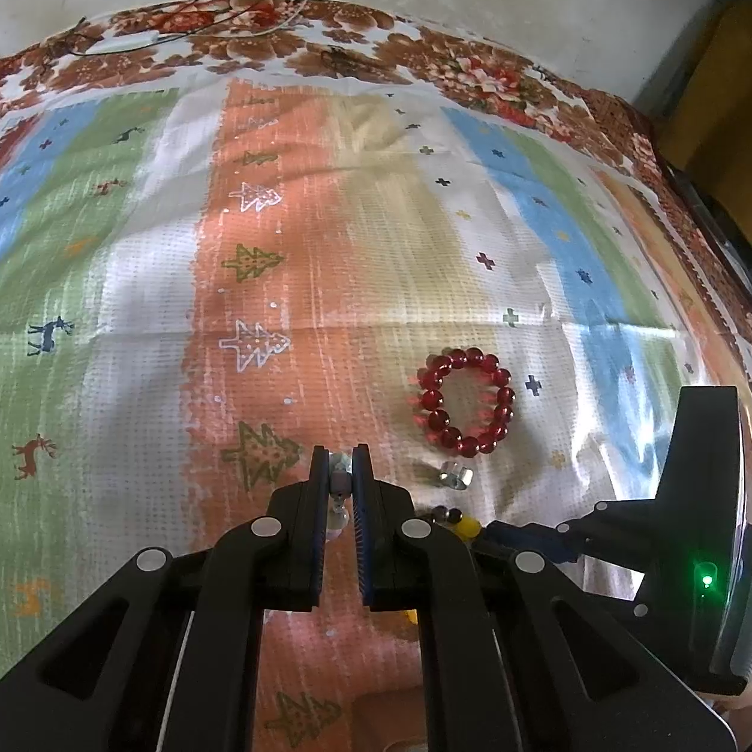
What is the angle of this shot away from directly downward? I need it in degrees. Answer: Approximately 30 deg.
